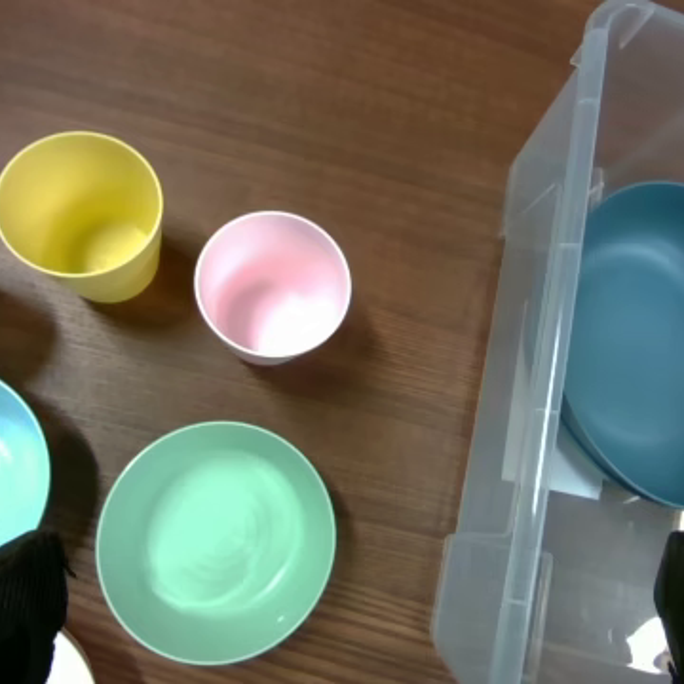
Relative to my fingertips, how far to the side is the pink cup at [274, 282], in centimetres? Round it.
left by 6cm
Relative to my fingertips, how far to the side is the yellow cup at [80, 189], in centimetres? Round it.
left by 16cm
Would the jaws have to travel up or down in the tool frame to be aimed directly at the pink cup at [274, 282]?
down
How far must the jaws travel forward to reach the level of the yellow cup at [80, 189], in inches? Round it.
11in
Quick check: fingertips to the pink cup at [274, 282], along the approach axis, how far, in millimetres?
291mm
